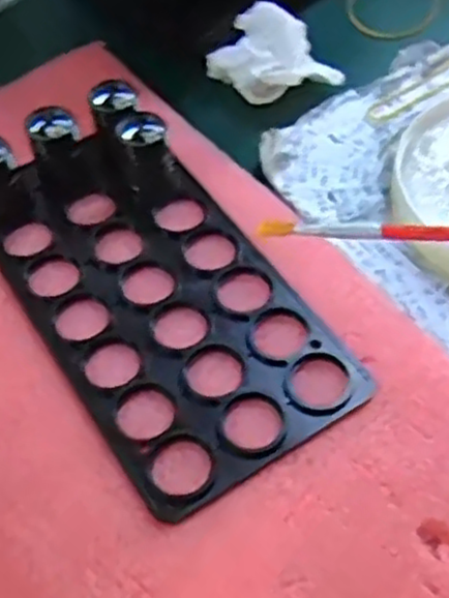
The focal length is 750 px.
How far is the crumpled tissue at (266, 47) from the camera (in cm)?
40.0
